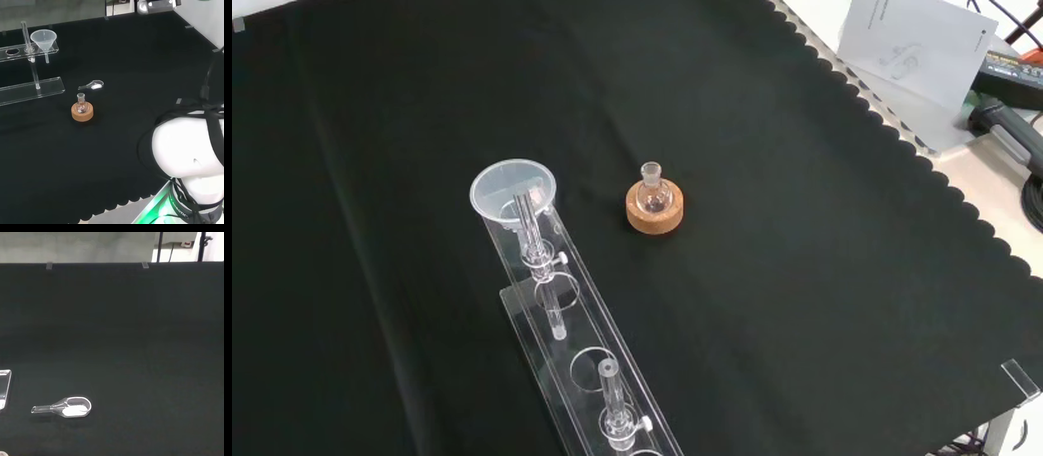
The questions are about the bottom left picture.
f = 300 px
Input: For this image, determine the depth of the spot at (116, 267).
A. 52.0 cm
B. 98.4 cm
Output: B.
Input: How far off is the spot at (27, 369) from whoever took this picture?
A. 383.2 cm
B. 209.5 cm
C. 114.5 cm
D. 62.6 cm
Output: D.
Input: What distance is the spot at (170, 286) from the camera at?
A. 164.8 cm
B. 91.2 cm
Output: B.
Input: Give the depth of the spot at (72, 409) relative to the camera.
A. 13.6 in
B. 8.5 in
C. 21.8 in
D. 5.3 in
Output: C.
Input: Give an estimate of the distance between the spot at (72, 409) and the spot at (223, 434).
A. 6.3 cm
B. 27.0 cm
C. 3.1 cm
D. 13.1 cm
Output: B.
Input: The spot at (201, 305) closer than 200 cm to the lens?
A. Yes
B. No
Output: A.
